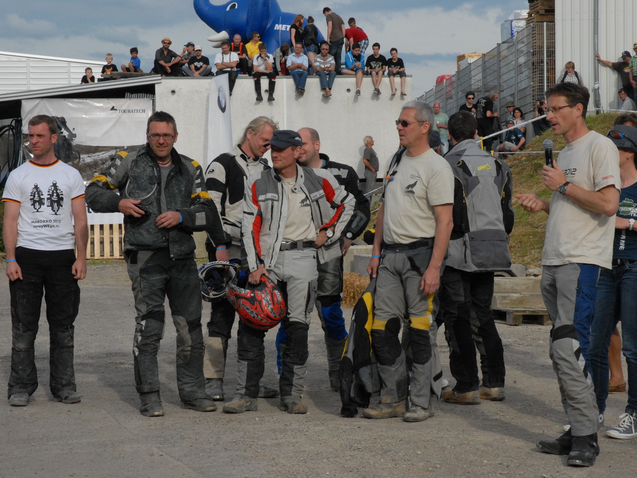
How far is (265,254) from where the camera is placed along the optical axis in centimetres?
567

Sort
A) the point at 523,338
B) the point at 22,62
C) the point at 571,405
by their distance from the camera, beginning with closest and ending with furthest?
the point at 571,405 < the point at 523,338 < the point at 22,62

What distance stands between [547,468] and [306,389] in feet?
8.54

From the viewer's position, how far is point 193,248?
5812 millimetres

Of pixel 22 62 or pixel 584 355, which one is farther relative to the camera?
pixel 22 62

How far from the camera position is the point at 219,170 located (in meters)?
6.27

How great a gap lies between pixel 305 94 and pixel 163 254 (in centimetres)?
1614

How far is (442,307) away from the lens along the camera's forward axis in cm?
585

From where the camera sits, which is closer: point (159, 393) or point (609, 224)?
point (609, 224)

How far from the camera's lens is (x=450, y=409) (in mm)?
5802

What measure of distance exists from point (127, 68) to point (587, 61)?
12.3 m

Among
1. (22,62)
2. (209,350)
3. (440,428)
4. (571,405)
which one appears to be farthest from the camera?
(22,62)

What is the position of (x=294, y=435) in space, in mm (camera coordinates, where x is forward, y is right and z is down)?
(4960, -151, 1230)

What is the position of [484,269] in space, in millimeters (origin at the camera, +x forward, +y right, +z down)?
(5807, 1215, 223)

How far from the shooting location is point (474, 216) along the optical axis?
5940 mm

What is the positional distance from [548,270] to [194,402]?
2.73 metres

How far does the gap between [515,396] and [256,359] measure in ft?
6.86

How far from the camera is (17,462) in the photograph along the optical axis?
14.5 ft

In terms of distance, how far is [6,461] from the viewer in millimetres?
4428

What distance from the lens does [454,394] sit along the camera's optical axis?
6037mm

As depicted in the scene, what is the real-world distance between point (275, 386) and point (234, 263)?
1.22 metres

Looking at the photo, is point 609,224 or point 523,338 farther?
point 523,338

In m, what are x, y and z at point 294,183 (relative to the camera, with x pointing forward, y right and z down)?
(5.78, -0.18, -0.40)
